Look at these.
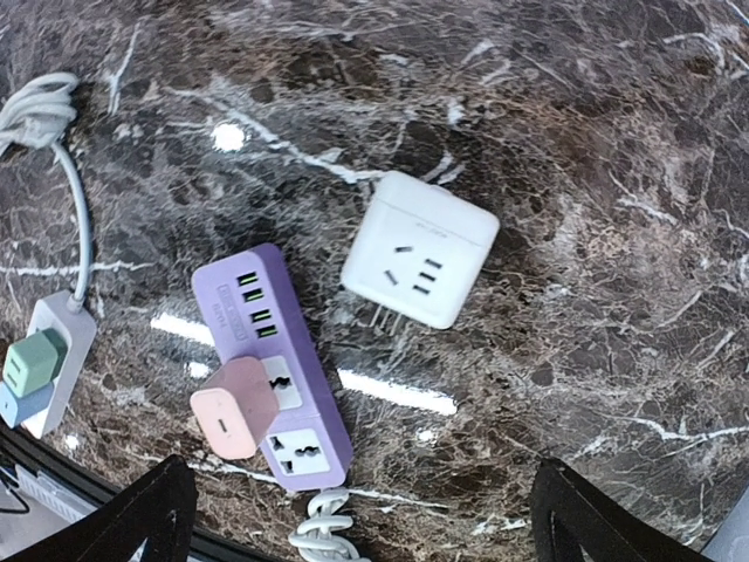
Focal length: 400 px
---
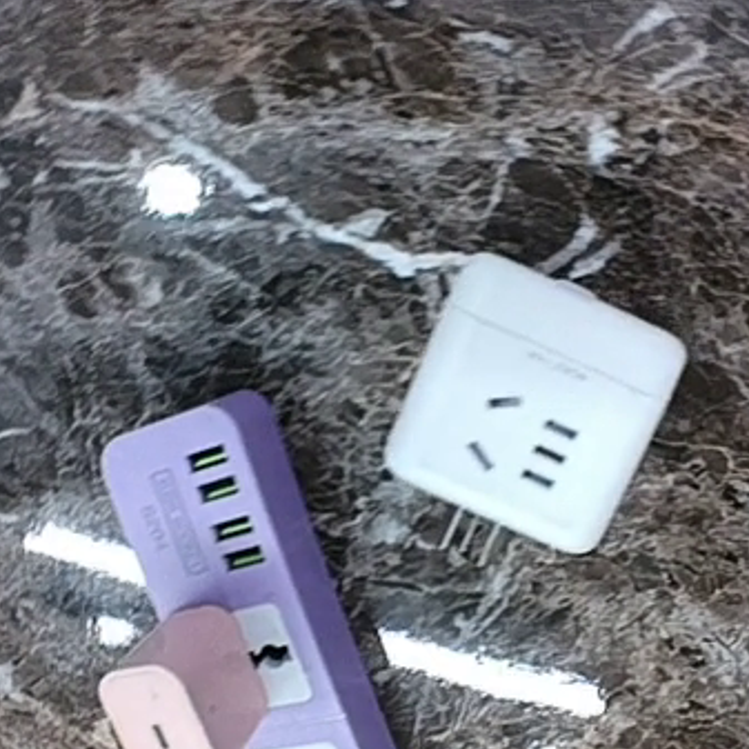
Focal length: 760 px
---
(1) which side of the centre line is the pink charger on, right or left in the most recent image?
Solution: Left
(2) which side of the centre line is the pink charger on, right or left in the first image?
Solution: Left
